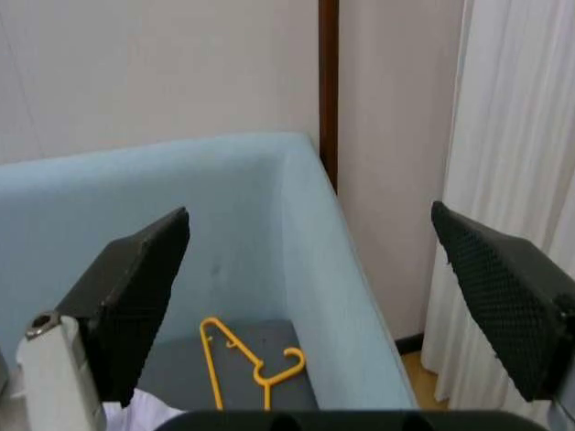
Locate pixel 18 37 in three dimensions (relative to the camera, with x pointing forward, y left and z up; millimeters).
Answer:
(609, 558, 276)

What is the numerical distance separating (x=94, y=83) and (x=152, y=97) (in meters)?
0.122

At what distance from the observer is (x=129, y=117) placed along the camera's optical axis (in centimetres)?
69.0

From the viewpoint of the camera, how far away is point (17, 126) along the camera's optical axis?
0.643 m

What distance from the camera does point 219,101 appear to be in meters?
0.720

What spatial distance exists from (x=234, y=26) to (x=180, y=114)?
7.87 inches

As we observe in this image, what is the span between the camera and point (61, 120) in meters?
0.661

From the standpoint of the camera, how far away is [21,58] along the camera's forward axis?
618 mm

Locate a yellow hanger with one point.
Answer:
(244, 347)

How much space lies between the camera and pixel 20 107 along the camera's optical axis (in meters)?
0.638

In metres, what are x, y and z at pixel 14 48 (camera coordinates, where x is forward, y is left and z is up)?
(0.612, 0.570, 0.262)

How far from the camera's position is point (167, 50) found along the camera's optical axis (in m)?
0.672

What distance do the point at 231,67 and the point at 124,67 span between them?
23.7cm

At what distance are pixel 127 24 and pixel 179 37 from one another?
0.360ft

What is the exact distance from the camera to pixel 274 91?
741 mm
